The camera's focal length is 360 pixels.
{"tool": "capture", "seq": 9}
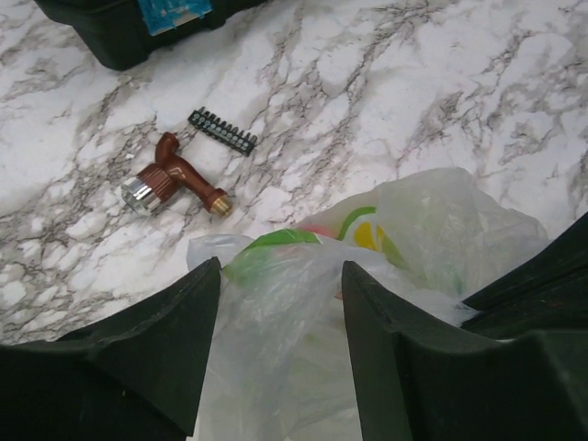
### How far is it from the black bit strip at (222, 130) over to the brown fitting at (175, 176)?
3.0 inches

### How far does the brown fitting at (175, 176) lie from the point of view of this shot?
14.0 inches

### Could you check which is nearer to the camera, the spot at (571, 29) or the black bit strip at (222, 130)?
the black bit strip at (222, 130)

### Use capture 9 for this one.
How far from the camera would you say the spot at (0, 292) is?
13.4 inches

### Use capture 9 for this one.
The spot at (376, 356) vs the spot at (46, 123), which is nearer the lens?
the spot at (376, 356)

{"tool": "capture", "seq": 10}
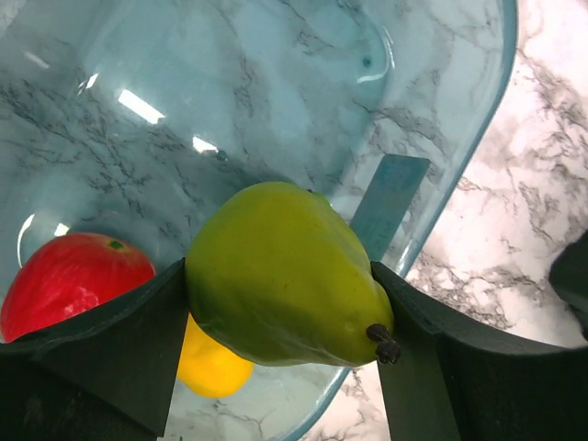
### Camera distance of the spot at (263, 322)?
4.3 inches

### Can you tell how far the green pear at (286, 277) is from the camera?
4.1 inches

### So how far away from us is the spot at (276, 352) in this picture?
4.5 inches

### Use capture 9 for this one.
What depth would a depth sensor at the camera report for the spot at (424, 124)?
16.7 inches

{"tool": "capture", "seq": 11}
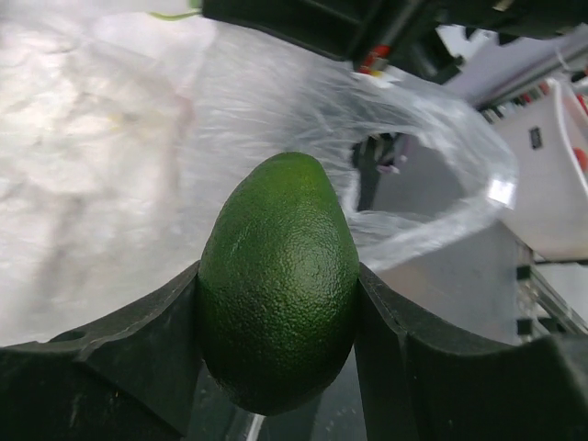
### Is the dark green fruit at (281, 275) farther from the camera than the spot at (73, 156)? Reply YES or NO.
NO

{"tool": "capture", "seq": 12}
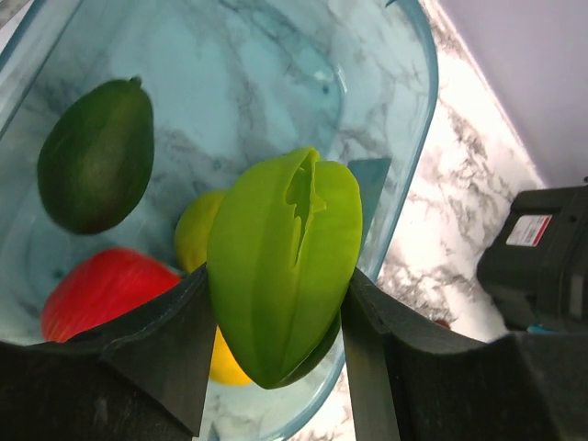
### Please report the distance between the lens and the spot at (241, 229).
5.0 inches

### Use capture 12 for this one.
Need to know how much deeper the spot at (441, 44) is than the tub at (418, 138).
5.4 inches

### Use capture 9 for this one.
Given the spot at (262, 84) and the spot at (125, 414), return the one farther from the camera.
the spot at (262, 84)

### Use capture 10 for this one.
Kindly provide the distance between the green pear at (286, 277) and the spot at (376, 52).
9.4 inches

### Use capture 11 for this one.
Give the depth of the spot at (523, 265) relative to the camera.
28.0 inches

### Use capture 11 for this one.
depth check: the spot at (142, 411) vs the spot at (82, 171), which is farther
the spot at (82, 171)

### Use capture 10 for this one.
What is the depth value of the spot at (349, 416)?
14.0 inches

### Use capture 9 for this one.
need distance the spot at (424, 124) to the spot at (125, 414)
16.9 inches

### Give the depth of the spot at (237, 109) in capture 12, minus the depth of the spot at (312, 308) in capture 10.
7.8 inches

